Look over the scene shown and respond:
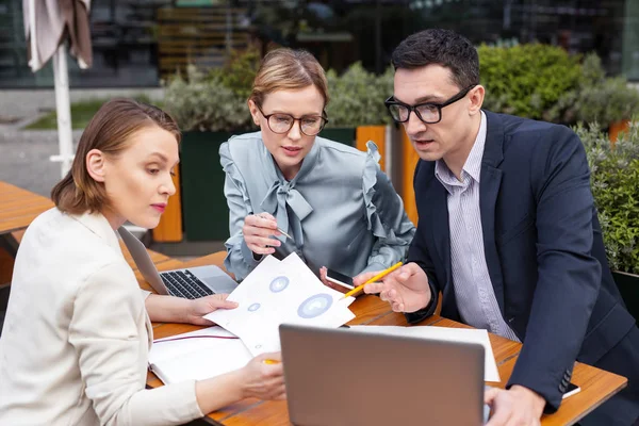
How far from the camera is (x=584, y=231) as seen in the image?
1937mm

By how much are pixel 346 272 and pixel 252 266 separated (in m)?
0.41

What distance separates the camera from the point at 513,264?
84.7 inches

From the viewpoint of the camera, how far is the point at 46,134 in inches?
361

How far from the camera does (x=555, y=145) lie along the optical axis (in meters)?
2.11

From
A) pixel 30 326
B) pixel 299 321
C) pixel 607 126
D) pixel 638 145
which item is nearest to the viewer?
pixel 30 326

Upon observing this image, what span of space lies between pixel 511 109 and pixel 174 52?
5.37m

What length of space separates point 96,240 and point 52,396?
0.38 metres

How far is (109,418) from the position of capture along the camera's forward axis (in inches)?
63.2

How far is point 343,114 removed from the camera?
224 inches

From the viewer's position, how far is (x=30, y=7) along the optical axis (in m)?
4.95

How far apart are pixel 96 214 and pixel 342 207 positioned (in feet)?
3.73

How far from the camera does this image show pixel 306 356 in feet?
4.87

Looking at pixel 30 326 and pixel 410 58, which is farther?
pixel 410 58

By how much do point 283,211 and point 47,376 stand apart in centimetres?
114

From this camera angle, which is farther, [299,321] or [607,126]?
[607,126]

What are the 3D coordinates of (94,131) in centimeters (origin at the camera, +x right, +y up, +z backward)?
(-55, 20, -174)

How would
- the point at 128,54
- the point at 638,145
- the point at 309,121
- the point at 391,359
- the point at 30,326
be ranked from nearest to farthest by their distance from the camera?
the point at 391,359 → the point at 30,326 → the point at 309,121 → the point at 638,145 → the point at 128,54

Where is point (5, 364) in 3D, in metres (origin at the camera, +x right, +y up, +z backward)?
(-0.76, -0.37, -1.74)

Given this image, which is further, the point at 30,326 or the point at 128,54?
the point at 128,54

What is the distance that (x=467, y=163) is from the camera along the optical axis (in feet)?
7.19

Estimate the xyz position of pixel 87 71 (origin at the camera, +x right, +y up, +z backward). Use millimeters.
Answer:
(-3254, 1983, -10047)

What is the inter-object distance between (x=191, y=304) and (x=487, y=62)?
470cm
